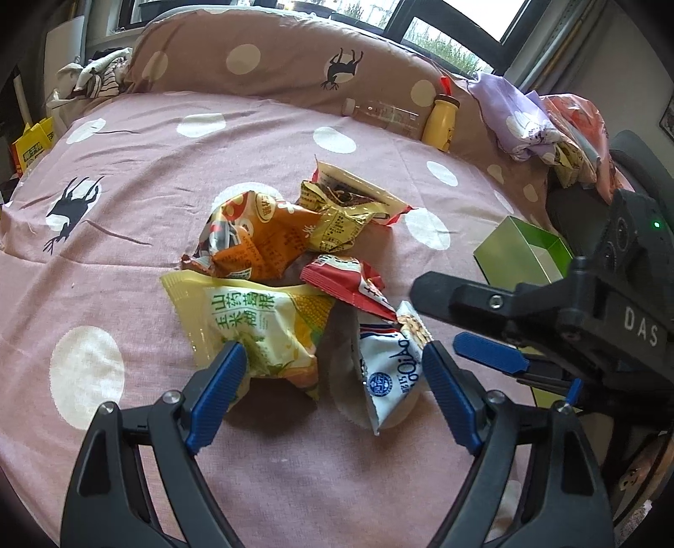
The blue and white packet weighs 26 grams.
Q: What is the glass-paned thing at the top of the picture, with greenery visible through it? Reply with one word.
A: Window
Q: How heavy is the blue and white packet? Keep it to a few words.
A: 26 grams
Q: Compute the depth of the gold packet at [337, 219] in camera coordinates.
A: About 18 cm.
Q: Find the distance between the point at [390, 363] and the camera.
A: About 13 cm.
Q: How far is the brown pillow at [274, 63] away from the gold packet at [337, 219]?
A: About 44 cm.
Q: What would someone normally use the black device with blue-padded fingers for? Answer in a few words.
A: Gripping and picking up objects
Q: What's the z-distance of the yellow bottle at [440, 127] from the camera?
A: About 48 cm.
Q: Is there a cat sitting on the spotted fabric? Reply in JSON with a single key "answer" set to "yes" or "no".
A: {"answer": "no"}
